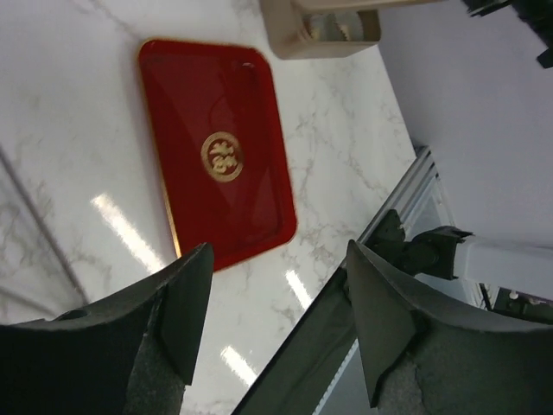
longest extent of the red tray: 23.7 cm.
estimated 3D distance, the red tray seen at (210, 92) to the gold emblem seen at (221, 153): 6.8 cm.
